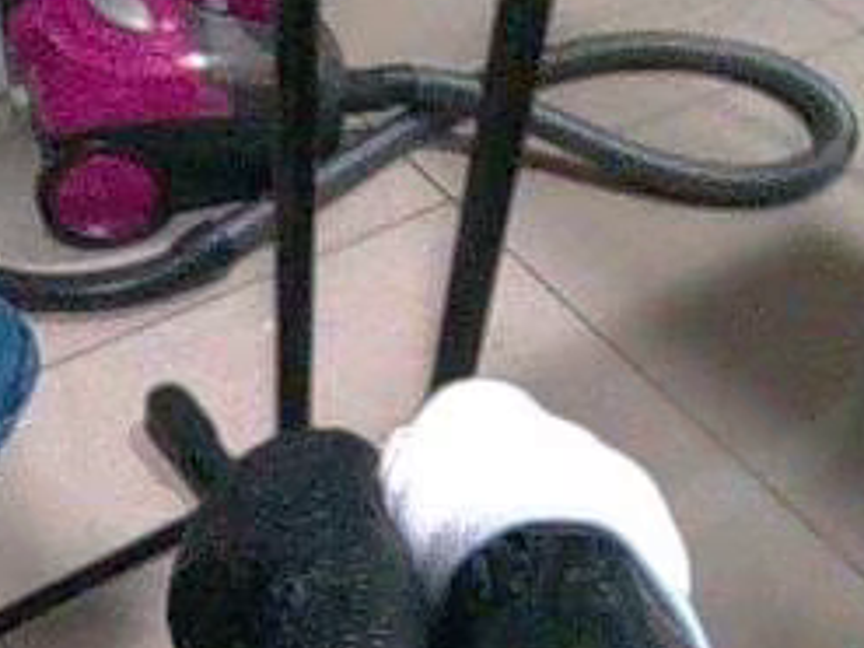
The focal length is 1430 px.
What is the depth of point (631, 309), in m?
1.145
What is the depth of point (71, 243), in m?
1.177
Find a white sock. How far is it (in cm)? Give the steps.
Position in the image: (480, 464)
Edge pixels: (381, 474), (682, 539)
Apparent size = √((682 - 381)² + (539 - 474)²) = 308 px
Actual size ≈ 1.8 cm
Distance = focal length · actual size / apparent size = 1430 · 1.8 / 308 = 8.4 cm
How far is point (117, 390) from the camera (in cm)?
108.8
